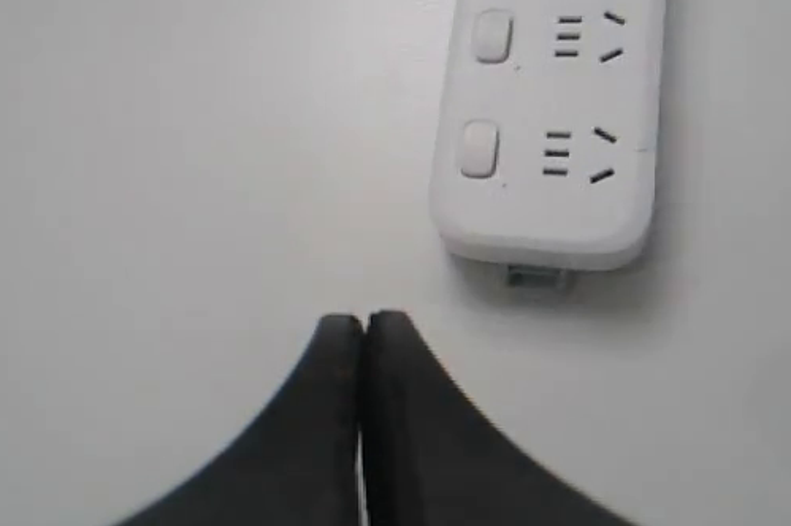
The arm's lateral step to align the jaws with the power strip @ 544,163 is 6 cm right.
Depth-wise, along the approach, the power strip @ 544,163 lies in front of the fingers by 14 cm.
